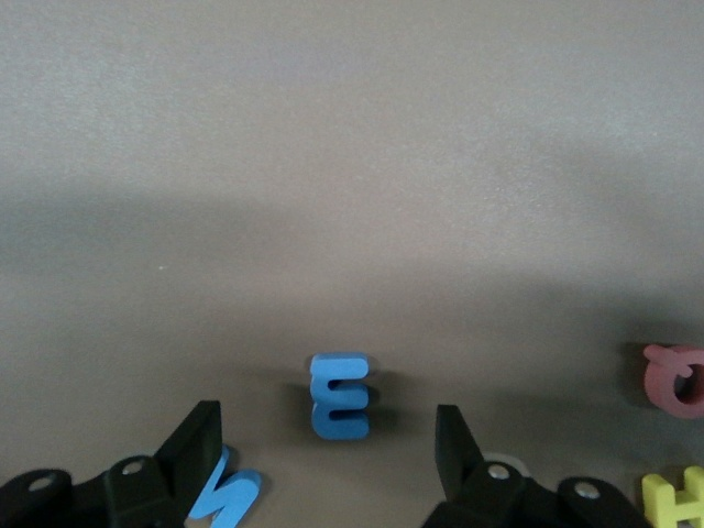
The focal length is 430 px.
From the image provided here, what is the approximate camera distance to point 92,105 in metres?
0.161

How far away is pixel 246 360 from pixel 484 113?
5.53 inches

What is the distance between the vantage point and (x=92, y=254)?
0.171 metres

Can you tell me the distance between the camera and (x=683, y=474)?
0.200 m

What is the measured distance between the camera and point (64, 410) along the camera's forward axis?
181 mm

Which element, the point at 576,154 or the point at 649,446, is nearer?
the point at 576,154

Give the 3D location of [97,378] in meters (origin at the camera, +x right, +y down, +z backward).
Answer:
(-0.109, 0.047, -0.179)

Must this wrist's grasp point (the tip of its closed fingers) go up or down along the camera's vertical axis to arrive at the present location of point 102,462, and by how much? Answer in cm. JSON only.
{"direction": "down", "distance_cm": 2.3}

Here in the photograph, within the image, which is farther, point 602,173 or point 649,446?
point 649,446

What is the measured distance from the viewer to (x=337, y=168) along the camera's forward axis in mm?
170

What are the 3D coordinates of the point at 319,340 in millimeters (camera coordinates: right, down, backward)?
(-15, 30, -181)

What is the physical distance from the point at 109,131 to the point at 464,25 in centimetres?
14.3

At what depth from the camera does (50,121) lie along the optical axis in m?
0.162

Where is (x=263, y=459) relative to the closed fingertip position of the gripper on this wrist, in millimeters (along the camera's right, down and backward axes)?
(-31, 23, -25)

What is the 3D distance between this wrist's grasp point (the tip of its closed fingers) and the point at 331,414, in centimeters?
1.8

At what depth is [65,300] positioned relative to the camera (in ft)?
0.568

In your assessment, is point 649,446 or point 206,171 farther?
point 649,446

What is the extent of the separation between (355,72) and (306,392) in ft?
0.436

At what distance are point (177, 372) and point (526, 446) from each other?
159mm

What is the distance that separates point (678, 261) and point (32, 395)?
11.11 inches

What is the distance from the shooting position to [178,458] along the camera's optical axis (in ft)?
0.385

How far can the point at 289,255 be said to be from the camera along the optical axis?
0.174m

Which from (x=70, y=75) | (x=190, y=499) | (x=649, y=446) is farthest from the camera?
(x=649, y=446)

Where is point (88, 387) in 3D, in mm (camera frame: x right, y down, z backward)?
(-113, 51, -180)

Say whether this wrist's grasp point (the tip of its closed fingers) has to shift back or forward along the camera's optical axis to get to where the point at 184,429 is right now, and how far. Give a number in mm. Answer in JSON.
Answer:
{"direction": "back", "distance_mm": 34}

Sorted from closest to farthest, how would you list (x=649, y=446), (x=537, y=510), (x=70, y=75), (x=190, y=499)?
(x=537, y=510) < (x=190, y=499) < (x=70, y=75) < (x=649, y=446)

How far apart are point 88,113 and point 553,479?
25.3 cm
